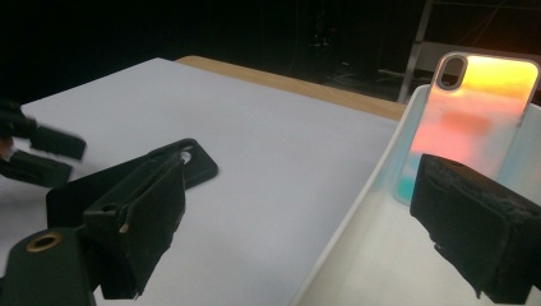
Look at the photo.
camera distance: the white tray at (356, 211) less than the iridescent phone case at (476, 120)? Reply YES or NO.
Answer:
YES
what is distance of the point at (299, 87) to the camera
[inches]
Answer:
roughly 21.2 in
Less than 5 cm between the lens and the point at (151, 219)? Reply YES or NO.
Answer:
NO
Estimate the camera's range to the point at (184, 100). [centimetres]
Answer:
roughly 46.3 cm
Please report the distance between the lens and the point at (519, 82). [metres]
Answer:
roughly 0.228 m
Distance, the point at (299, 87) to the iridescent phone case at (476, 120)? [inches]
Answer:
roughly 13.1 in
